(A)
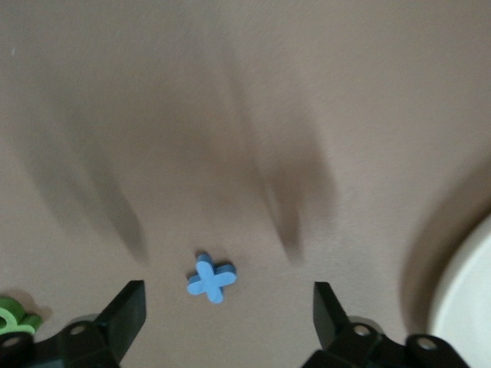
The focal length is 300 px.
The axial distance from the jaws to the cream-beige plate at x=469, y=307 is 0.6 cm.
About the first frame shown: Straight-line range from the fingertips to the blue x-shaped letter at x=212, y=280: 1.4 cm.
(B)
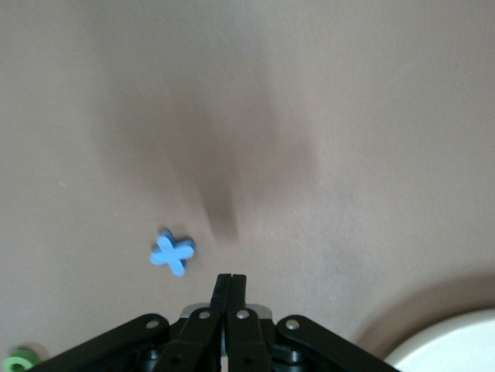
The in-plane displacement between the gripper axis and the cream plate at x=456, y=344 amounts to 14.8 cm right and 4.4 cm down.
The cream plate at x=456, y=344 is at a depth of 19.9 cm.
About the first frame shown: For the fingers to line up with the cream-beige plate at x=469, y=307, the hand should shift 13.9 cm right.
